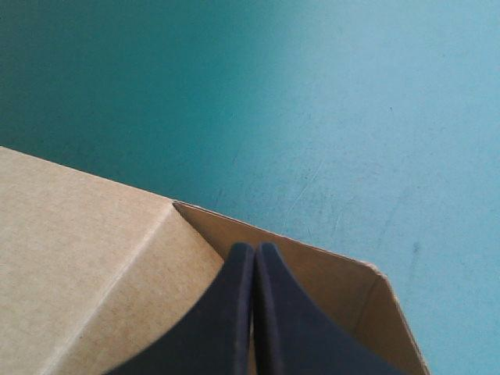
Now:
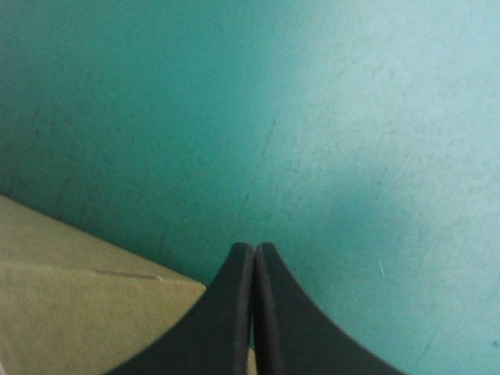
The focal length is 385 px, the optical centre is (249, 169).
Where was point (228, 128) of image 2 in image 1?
[209, 149]
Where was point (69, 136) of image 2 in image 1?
[90, 158]
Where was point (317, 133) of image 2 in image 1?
[267, 150]
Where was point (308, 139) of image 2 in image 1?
[262, 154]
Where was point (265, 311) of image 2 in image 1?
on the gripper
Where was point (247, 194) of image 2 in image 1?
[220, 190]
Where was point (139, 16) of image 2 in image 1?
[152, 85]
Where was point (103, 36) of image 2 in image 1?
[125, 96]
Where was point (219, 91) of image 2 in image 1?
[204, 128]
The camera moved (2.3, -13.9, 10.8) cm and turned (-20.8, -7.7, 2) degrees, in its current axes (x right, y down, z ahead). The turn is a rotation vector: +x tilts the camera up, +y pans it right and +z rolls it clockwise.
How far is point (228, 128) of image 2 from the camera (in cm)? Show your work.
Same point in image 1: (209, 149)
Lens distortion: small
Corrected for the turn = (209, 149) rotated by (20.8, 7.7, -2) degrees = (257, 0)
Parallax in y = 0 - 128 = -128 px
Pixels from centre = 0 - 169 = -169 px
Depth = (focal length * move down - pixels from centre * move ahead) / parallax = (385 * (-13.9) - (-169) * 10.8) / (-128) = (-5351.5 - (-1825.2)) / (-128) = -3526.3 / (-128) = 27.5 cm
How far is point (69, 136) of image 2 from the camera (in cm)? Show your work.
Same point in image 1: (90, 158)
Lens distortion: small
Corrected for the turn = (90, 158) rotated by (20.8, 7.7, -2) degrees = (136, 19)
Parallax in y = 19 - 136 = -117 px
Pixels from centre = 19 - 169 = -150 px
Depth = (focal length * move down - pixels from centre * move ahead) / parallax = (385 * (-13.9) - (-150) * 10.8) / (-117) = (-5351.5 - (-1620)) / (-117) = -3731.5 / (-117) = 31.9 cm
